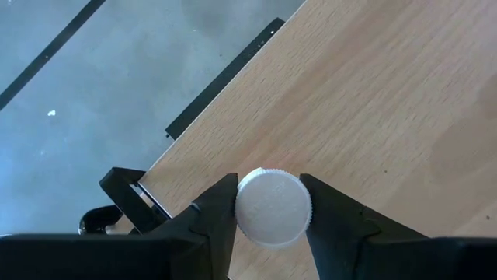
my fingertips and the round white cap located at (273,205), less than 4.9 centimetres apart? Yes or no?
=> Yes
